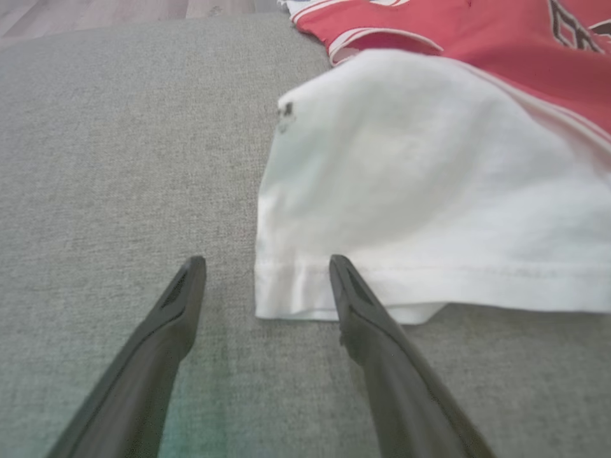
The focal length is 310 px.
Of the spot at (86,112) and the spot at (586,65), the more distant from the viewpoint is the spot at (86,112).
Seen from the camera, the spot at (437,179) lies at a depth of 4 inches.
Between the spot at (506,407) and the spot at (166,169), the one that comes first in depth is the spot at (506,407).
